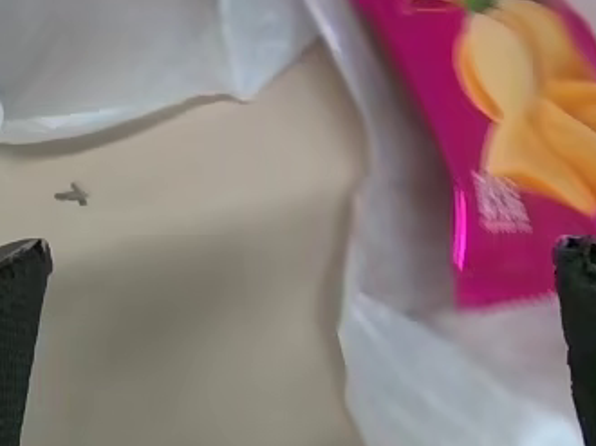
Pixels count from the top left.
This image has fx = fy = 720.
Camera distance of point (x=275, y=439)?
Answer: Approximately 5.8 inches
distance from camera to point (x=123, y=85)?
Answer: Approximately 7.4 inches
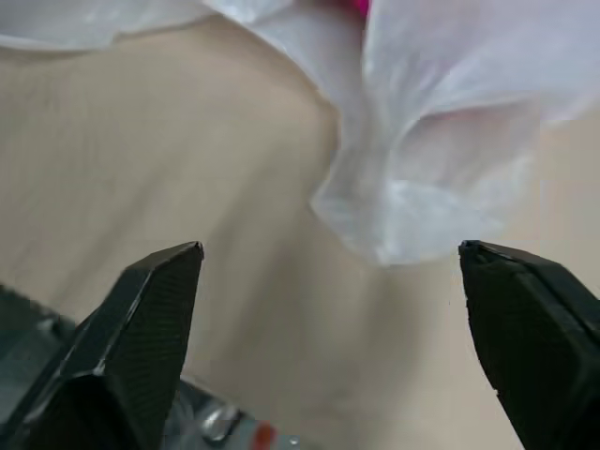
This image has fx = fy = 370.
Camera distance of point (x=315, y=258)?
Answer: Approximately 5.8 inches
distance from camera to point (x=520, y=157)?
Answer: Approximately 6.3 inches
